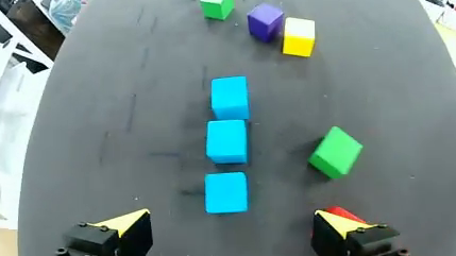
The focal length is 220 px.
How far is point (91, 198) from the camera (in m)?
0.208
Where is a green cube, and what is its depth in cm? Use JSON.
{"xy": [338, 151], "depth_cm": 16.6}
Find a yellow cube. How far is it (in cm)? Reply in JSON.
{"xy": [300, 31], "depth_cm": 20.9}
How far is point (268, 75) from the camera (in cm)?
23.1
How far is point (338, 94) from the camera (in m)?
0.214
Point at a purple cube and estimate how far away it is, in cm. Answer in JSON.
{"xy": [265, 20], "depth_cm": 22.0}
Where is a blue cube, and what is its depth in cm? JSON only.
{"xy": [226, 193], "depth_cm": 16.6}
